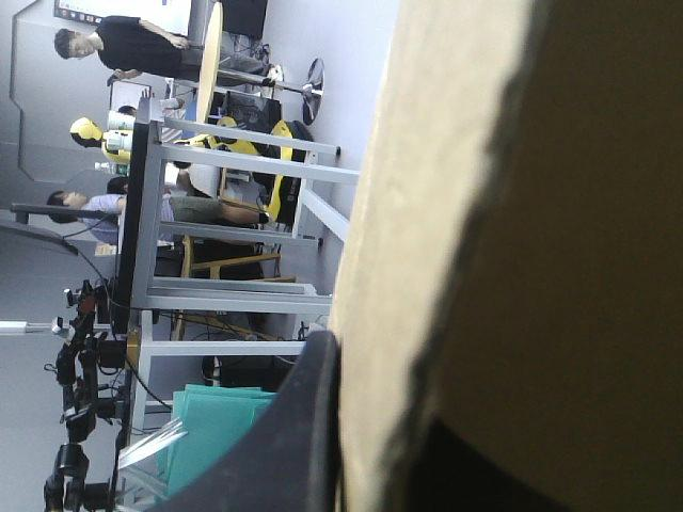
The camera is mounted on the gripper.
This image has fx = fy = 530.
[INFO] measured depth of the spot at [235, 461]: 70 mm
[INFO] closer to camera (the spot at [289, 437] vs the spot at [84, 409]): the spot at [289, 437]
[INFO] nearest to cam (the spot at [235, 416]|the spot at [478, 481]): the spot at [478, 481]
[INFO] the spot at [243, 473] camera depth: 67 mm
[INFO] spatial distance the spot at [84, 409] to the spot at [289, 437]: 3467 mm
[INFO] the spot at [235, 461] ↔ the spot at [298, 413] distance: 14 mm
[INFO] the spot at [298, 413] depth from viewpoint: 82 mm
